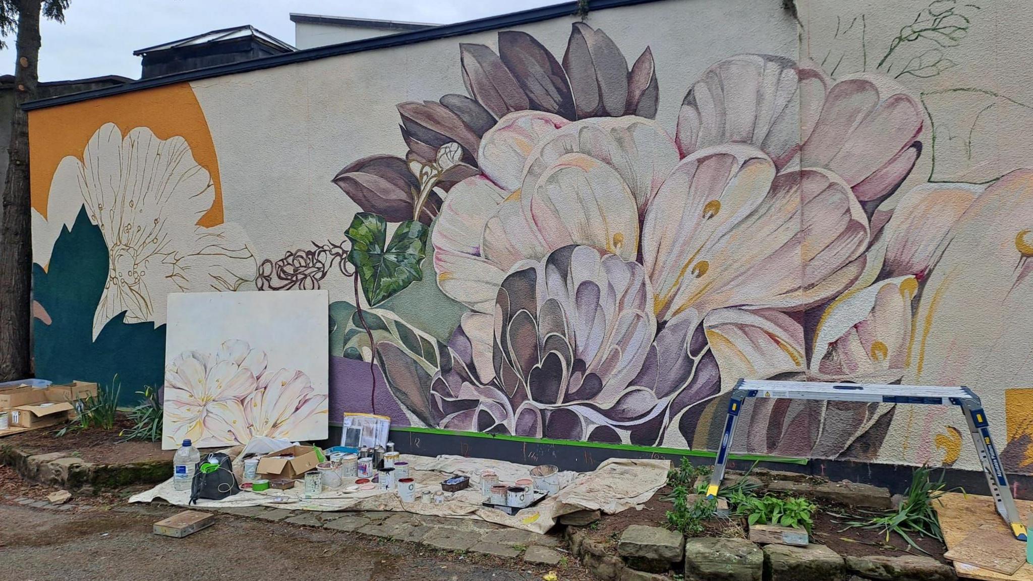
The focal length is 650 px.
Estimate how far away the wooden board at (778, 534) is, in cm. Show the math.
Edges: (748, 533), (808, 536)
Physical size ≈ 32.3 cm
Size in pixels = √((808 - 748)² + (536 - 533)²) = 60 px
Depth = focal length · physical size / size in pixels = 650 · 32.3 / 60 = 349.9 cm
